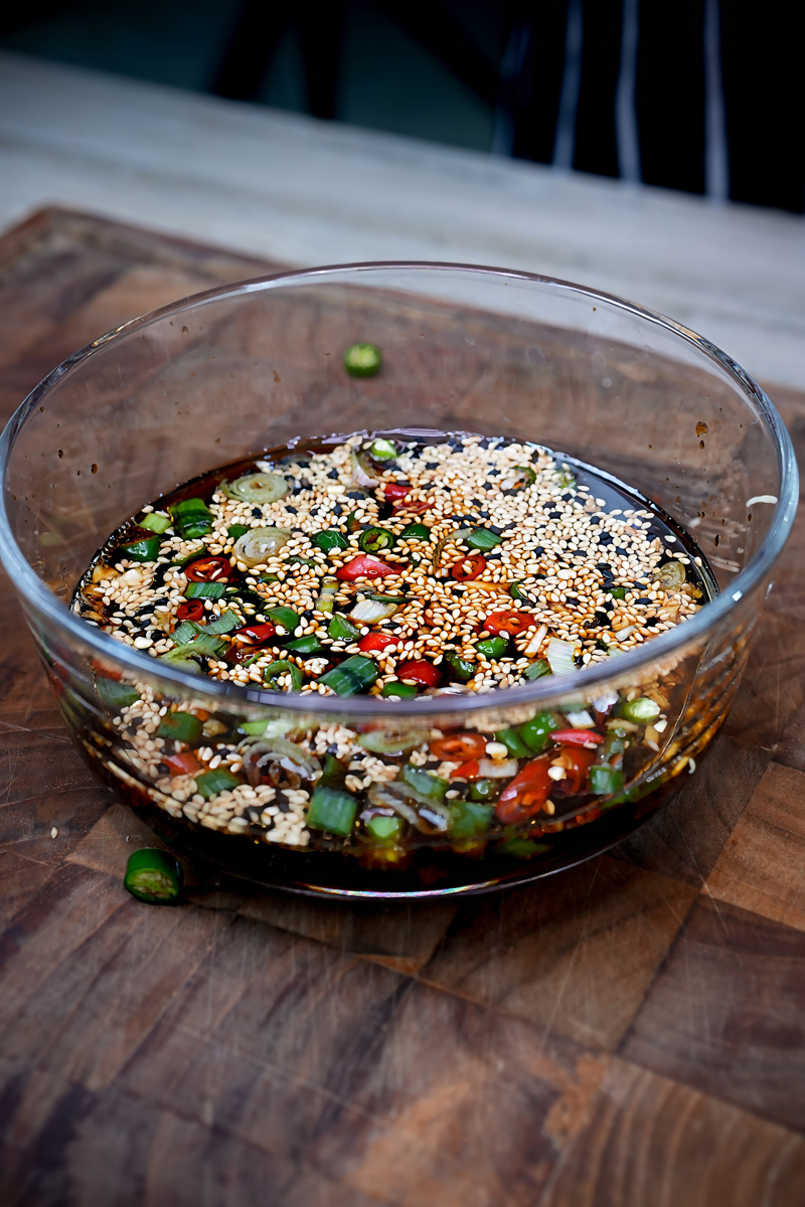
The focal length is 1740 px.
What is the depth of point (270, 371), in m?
0.52
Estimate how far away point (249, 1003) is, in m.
0.36
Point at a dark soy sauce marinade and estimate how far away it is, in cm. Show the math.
Position in the image: (527, 596)
Edge pixels: (103, 693), (711, 596)
Apparent span = sqrt((711 - 103)^2 + (693 - 596)^2) = 616 px
True span ≈ 14.8 cm
Depth = focal length * true span / apparent span = 1740 * 14.8 / 616 = 41.8 cm
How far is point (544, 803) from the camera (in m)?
0.37
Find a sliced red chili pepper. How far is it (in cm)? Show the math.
Position in the image: (525, 792)
Edge pixels: (503, 823), (549, 756)
Apparent span = sqrt((549 - 503)^2 + (823 - 756)^2) = 81 px
True span ≈ 1.7 cm
Depth = focal length * true span / apparent span = 1740 * 1.7 / 81 = 36.5 cm
